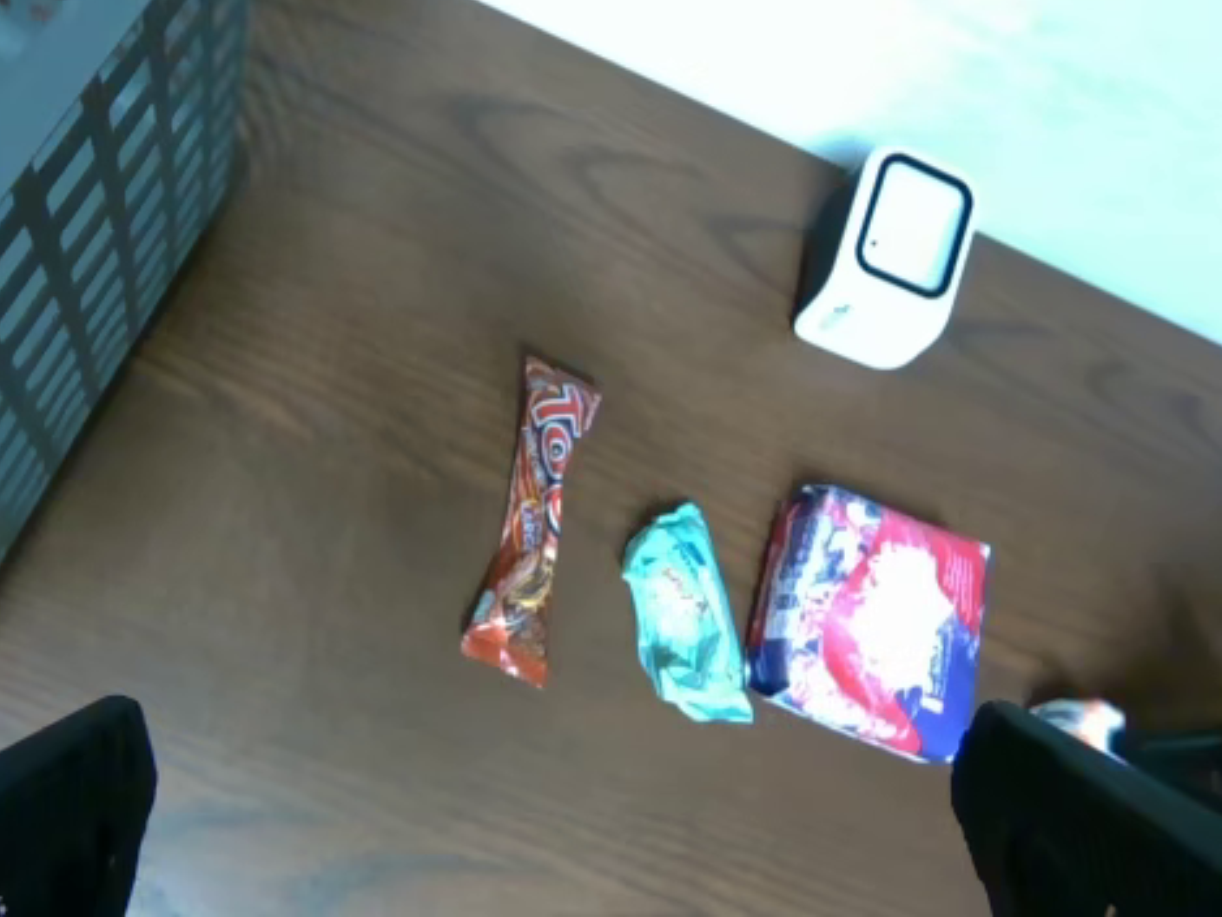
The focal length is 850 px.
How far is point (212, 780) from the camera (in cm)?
39.9
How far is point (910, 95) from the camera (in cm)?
55.9
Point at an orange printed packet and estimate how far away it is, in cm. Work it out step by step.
Position in the image: (504, 642)
Edges: (502, 669), (558, 372)
Size in pixels = √((558 − 502)² + (669 − 372)²) = 302 px
Physical size ≈ 16.9 cm
Depth = focal length × physical size ÷ size in pixels = 850 × 16.9 ÷ 302 = 47.6 cm
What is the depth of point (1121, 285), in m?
0.66
